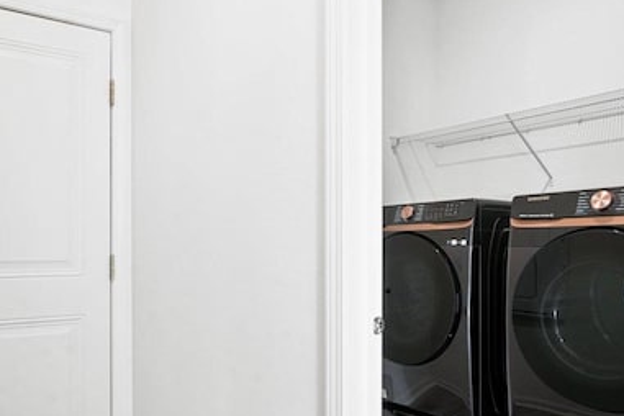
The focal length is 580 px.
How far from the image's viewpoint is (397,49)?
3280 mm

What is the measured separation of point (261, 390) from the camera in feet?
5.11

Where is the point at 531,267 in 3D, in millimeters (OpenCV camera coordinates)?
(745, 208, 2041)

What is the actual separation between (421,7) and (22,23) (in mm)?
2171

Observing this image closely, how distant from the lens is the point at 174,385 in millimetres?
1977

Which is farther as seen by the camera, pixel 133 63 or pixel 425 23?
pixel 425 23

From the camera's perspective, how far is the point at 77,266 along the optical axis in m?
2.21

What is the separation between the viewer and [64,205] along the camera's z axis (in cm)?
218

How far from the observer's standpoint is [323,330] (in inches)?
53.7

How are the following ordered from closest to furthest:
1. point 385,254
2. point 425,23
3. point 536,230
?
point 536,230
point 385,254
point 425,23

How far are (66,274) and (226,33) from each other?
1125mm

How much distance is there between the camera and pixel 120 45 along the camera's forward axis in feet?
7.76

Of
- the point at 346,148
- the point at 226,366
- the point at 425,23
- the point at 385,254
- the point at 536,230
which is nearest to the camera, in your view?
the point at 346,148

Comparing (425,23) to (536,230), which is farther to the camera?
(425,23)

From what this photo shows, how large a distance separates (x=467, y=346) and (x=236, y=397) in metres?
1.02

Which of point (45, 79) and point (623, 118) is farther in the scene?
point (623, 118)

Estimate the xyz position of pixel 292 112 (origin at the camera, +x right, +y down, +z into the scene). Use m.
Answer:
(-0.05, -0.24, 1.50)

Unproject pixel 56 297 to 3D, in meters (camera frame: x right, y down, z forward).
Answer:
(-0.99, 0.35, 2.15)

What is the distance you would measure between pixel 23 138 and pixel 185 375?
1077mm

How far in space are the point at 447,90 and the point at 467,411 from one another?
6.06ft

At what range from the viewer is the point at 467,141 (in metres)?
3.24

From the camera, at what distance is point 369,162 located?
1.36 meters

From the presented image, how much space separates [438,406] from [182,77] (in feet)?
5.31
